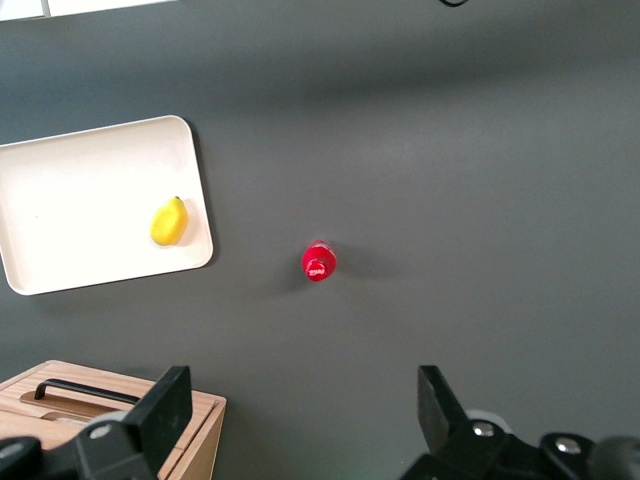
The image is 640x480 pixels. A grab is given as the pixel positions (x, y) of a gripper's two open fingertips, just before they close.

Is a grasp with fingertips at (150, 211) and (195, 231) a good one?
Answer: Yes

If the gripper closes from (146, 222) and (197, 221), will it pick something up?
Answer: Yes

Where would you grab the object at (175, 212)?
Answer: [[150, 215], [193, 234]]

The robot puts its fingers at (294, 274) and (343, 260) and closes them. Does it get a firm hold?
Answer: Yes

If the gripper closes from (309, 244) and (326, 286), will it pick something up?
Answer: Yes

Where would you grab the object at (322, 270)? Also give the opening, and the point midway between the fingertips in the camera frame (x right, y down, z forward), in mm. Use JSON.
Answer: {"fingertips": [[312, 240], [325, 290]], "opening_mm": 78, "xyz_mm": [-8, 37, 574]}

